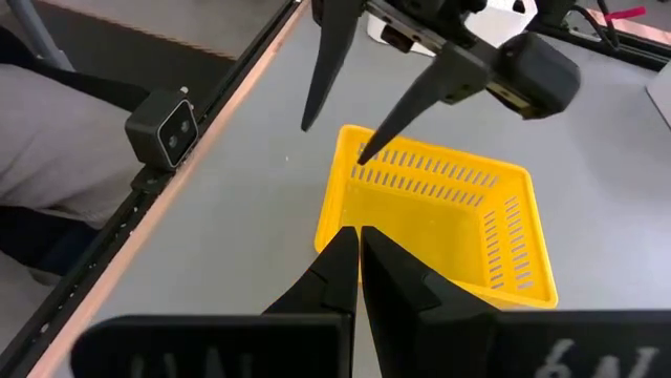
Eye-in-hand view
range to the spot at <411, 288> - 7 cm
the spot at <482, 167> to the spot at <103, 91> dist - 66 cm
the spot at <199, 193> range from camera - 27 cm
